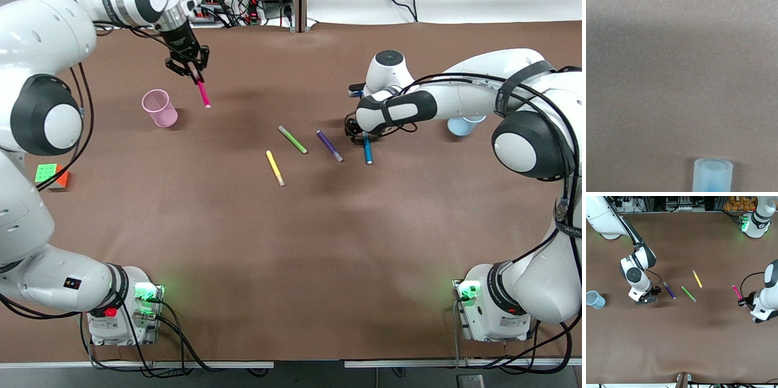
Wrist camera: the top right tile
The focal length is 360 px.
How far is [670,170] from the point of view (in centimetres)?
14.5

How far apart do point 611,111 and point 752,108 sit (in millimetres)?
55

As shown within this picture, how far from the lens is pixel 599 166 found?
0.148 meters

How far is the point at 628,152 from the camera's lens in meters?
0.146

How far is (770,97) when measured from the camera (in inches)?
5.27

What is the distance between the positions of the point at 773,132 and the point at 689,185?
4.0cm

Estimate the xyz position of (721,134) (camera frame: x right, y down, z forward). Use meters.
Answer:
(0.016, 0.015, 0.139)

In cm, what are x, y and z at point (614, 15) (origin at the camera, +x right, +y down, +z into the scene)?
(-2.5, -3.0, 13.6)

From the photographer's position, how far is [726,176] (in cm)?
13.5

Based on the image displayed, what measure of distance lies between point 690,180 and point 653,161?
0.056ft

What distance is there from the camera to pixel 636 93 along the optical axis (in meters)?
0.141

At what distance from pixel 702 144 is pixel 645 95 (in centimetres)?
3.0

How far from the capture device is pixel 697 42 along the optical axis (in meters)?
0.134

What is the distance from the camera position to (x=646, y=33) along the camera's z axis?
5.35 inches

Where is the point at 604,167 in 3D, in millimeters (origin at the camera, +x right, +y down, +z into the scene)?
(-31, 29, 148)

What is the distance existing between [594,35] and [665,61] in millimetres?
29

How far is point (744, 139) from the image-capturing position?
0.454 ft

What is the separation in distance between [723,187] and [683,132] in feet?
0.087
